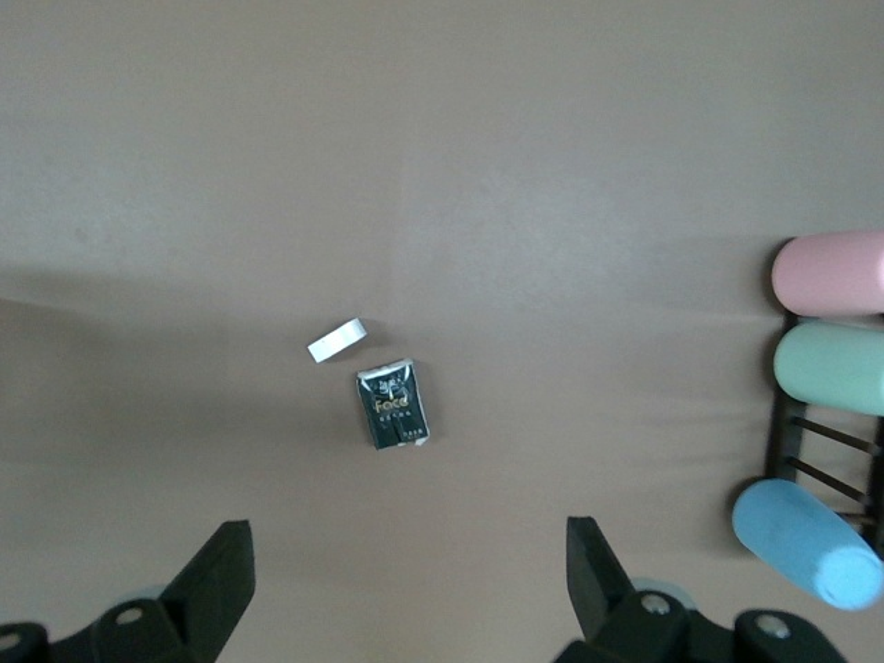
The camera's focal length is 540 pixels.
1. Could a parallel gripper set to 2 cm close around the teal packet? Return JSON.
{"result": false}
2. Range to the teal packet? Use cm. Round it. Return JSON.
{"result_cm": 49}
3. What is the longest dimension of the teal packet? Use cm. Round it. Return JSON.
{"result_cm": 8}
